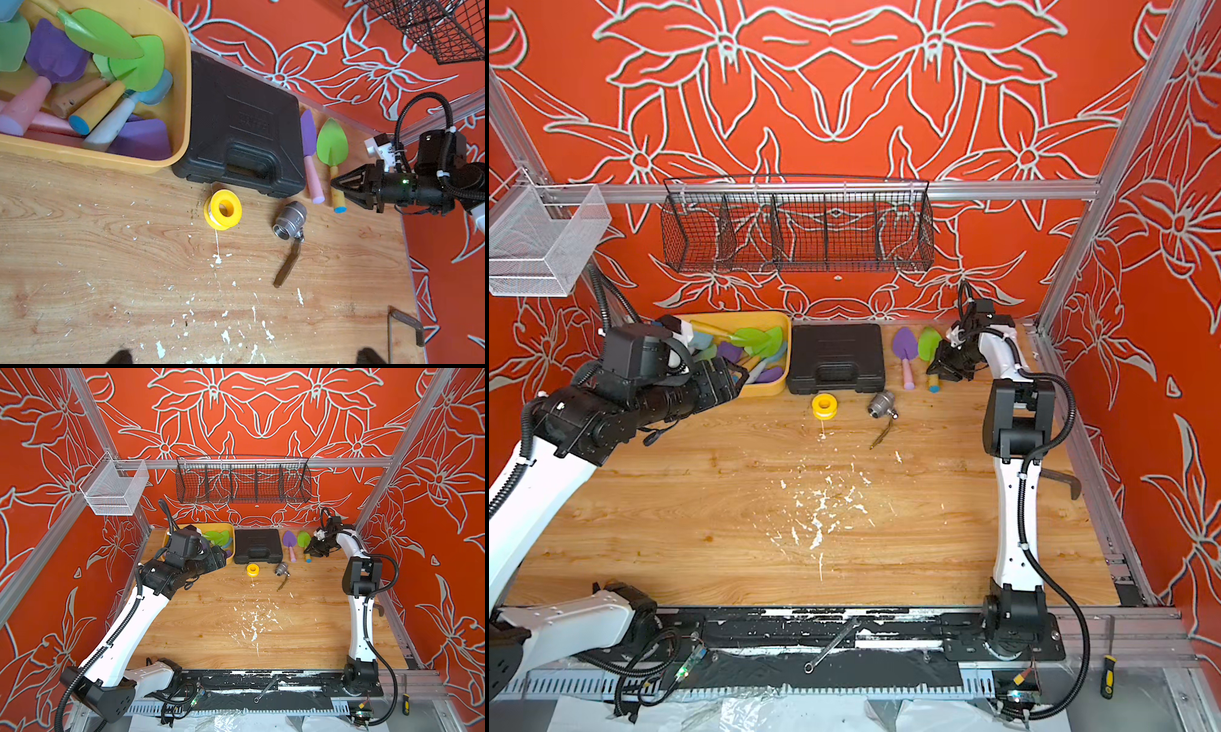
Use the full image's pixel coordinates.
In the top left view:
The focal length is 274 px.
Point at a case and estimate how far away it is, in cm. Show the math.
Location: (240, 110)
Endpoints: (235, 185), (256, 78)
Span in the image = sqrt((256 - 235)^2 + (185 - 78)^2) = 109 px
Real span ≈ 19.1 cm
Depth = focal length * real span / span in the image = 274 * 19.1 / 109 = 48.0 cm
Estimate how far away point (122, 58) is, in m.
0.405
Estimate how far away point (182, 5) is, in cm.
47.8
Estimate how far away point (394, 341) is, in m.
0.598
